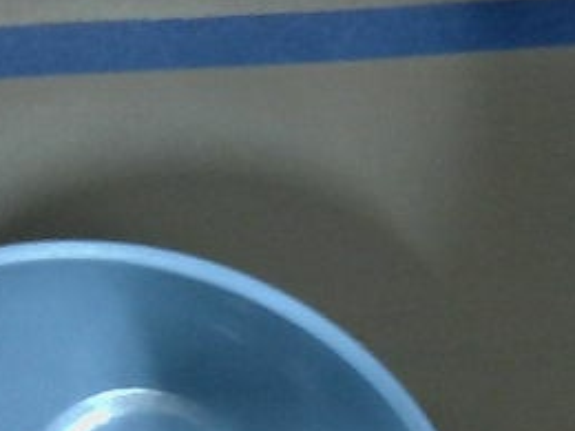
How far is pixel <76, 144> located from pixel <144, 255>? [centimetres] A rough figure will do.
approximately 5 centimetres
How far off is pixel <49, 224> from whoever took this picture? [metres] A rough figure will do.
approximately 0.22 metres
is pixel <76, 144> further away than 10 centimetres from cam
yes
